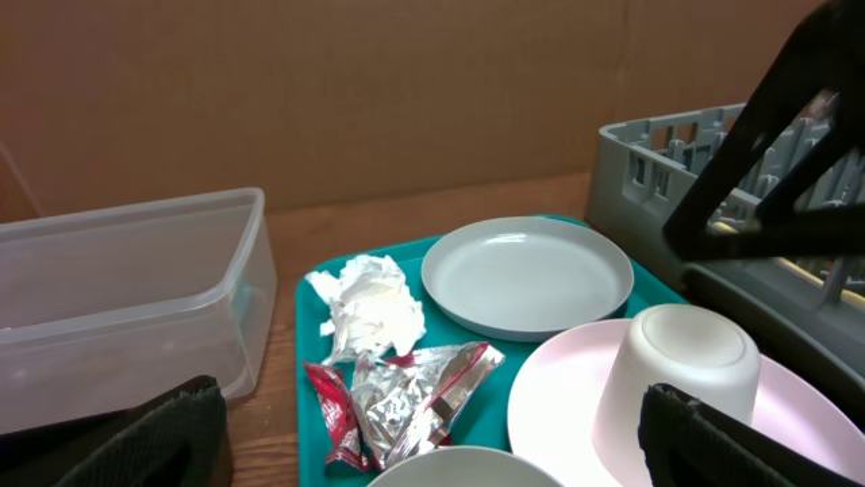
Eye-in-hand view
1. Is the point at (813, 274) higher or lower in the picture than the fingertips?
In the picture, the point at (813, 274) appears higher than the fingertips.
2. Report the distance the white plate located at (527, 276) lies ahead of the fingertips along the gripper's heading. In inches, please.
That'd be 11.5 inches.
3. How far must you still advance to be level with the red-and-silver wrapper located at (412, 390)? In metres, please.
Estimated 0.136 metres.
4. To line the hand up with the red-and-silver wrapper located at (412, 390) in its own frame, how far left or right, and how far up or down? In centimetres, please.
Go 1.3 centimetres to the left and 13.0 centimetres down.
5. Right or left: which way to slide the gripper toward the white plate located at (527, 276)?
Right, that's it.
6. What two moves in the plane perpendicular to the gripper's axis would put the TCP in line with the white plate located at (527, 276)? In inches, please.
Aligning the claw with the white plate located at (527, 276) in the gripper frame takes 3.5 inches to the right and 5.5 inches down.
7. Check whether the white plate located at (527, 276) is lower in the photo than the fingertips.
No.
